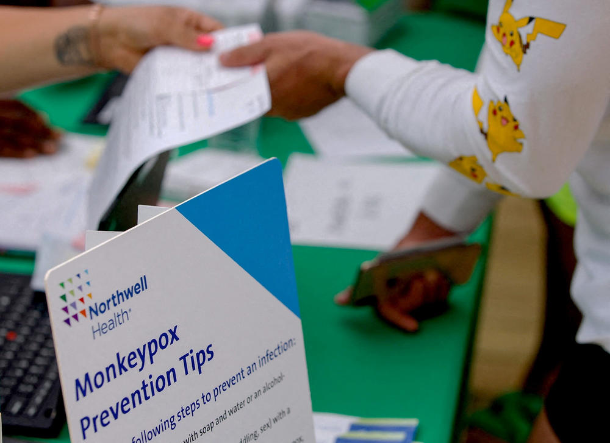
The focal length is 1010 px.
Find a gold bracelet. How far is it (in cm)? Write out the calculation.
Position in the image: (96, 33)
Endpoints: (95, 3), (97, 66)
Span in pixels = √((97 - 95)² + (66 - 3)²) = 63 px
Actual span ≈ 7.1 cm
Distance from the camera = focal length × actual span / span in pixels = 1010 × 7.1 / 63 = 113.8 cm
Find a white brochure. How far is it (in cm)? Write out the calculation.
Position in the image: (177, 108)
Endpoints: (87, 212), (261, 37)
Span in pixels = √((261 - 87)² + (212 - 37)²) = 247 px
Actual span ≈ 24.8 cm
Distance from the camera = focal length × actual span / span in pixels = 1010 × 24.8 / 247 = 101.4 cm
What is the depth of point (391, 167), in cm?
141.7
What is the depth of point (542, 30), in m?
0.822
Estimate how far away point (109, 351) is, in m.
0.699
